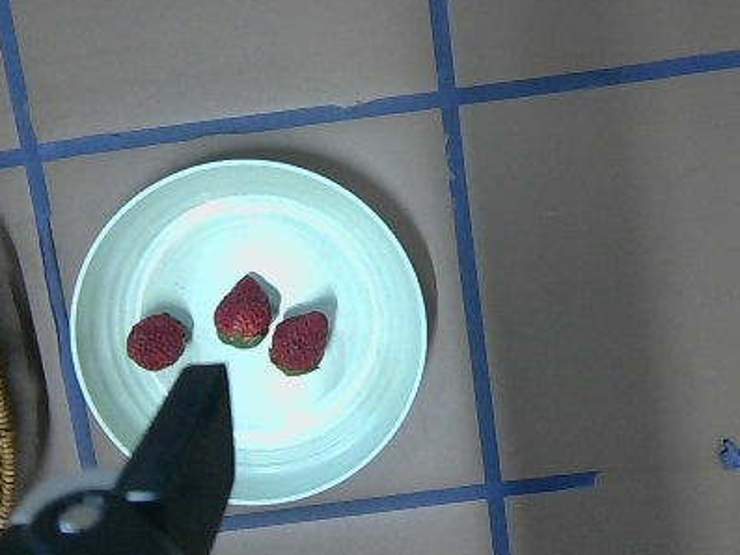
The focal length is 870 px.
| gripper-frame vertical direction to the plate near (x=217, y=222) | Down. |
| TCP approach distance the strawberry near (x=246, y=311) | 29.9 centimeters. |
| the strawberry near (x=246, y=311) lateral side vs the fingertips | Left. |
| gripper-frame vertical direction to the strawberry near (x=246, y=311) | Down. |
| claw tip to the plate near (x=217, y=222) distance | 35.4 centimeters. |
